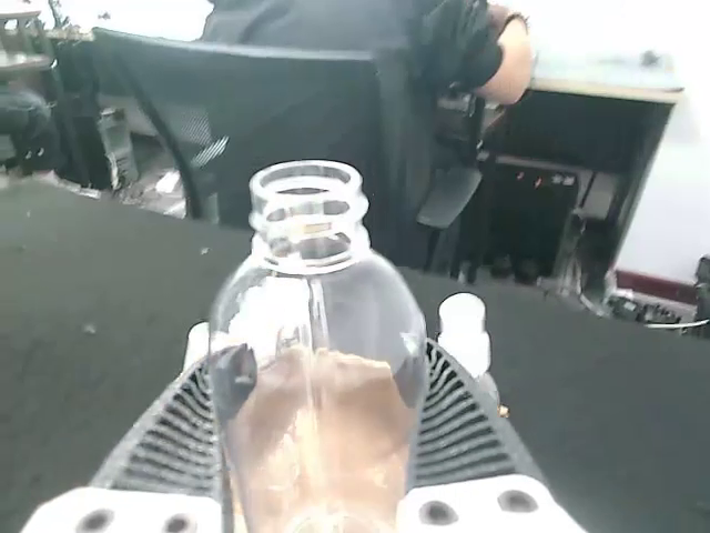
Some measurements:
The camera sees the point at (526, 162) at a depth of 1481 mm.
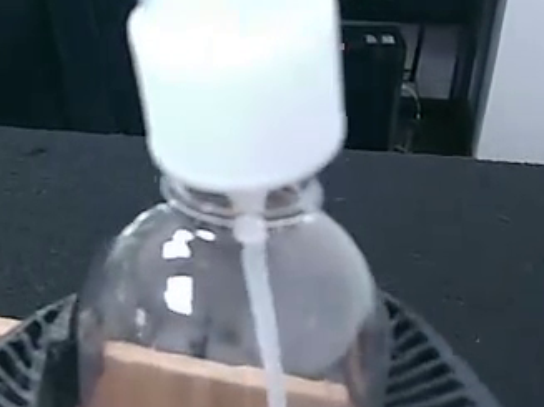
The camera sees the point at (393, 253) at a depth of 254 mm.
